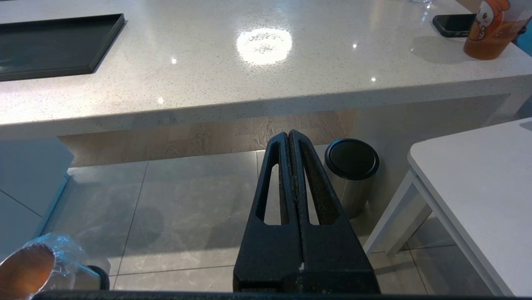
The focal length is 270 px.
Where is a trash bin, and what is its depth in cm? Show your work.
Pixel: (351, 157)
Edge pixels: (340, 139), (367, 197)
Apparent size = sqrt((367 - 340)^2 + (197 - 139)^2) = 64 px
Real size: about 25.1 cm
Depth = focal length * real size / apparent size = 270 * 25.1 / 64 = 105.9 cm
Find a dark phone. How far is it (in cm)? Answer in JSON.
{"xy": [451, 24], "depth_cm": 53.3}
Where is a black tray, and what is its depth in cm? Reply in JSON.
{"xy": [50, 48], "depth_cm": 57.9}
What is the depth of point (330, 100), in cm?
44.4
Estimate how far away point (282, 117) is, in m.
1.58
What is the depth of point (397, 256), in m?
1.04
